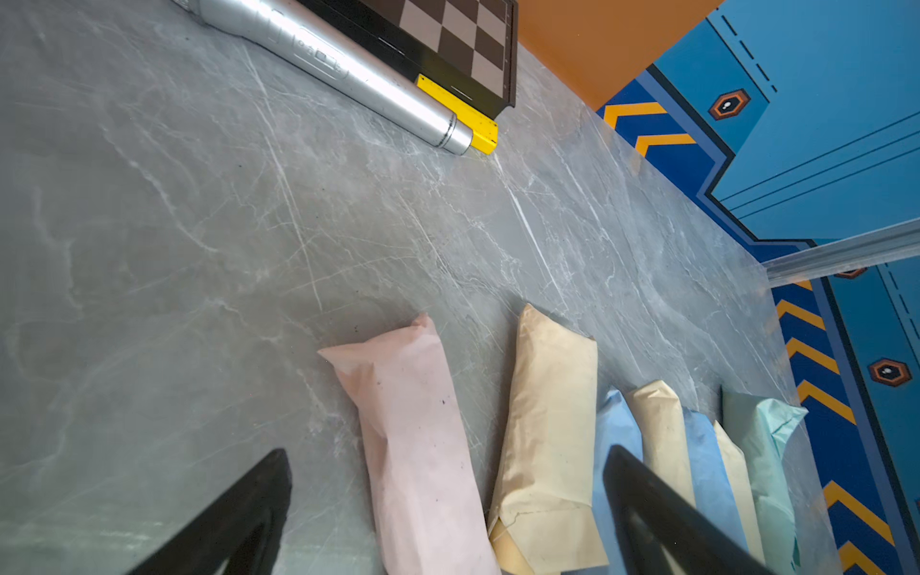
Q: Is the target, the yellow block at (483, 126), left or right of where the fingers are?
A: right
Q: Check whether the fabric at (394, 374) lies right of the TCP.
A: no
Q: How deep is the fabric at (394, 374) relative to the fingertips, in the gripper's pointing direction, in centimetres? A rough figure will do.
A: 7 cm
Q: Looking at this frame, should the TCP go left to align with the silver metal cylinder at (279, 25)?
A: yes
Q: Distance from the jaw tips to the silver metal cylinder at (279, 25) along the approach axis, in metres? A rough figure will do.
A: 0.20 m
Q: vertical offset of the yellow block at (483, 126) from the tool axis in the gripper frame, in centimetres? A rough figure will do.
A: up 7 cm
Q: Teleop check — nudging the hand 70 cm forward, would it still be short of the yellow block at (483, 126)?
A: no
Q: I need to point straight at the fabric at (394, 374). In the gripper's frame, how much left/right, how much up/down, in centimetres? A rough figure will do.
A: left 3 cm; down 3 cm
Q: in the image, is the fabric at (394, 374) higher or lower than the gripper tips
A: higher
